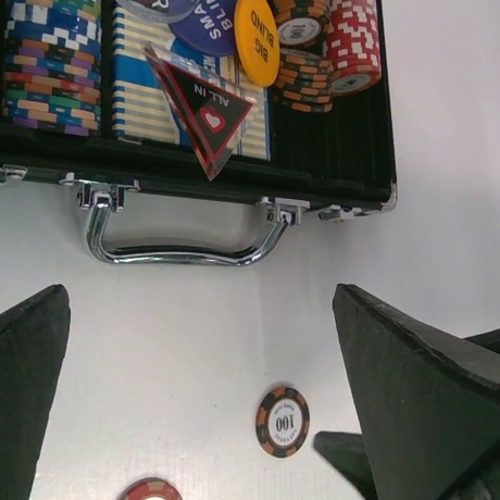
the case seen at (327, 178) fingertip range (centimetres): 16.7
